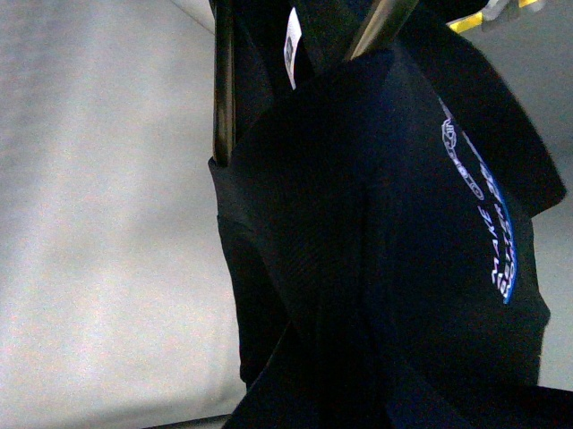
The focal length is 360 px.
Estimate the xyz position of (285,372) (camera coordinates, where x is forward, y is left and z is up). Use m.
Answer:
(0.064, 0.000, -0.027)

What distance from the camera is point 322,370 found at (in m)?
0.065

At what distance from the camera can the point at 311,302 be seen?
0.070 metres

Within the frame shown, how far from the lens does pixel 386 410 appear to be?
5.7cm

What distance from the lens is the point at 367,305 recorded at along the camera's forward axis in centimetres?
6.8

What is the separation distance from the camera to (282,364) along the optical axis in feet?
0.213

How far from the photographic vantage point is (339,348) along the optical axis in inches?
2.67

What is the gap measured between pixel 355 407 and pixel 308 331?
1.7 cm

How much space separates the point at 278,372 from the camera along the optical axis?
0.209 ft

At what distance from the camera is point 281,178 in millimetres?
73

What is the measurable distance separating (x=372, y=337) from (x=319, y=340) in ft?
0.035

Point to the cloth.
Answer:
(358, 269)

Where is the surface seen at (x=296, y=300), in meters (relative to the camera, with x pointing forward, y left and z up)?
(0.072, -0.002, -0.016)
